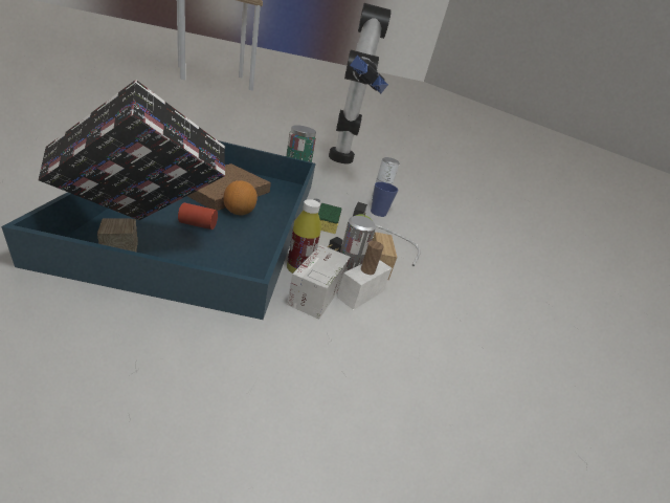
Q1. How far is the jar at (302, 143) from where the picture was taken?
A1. 106.6 cm from the camera.

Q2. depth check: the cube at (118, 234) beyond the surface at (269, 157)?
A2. No.

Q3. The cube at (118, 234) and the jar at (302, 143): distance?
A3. That's roughly 61.6 cm.

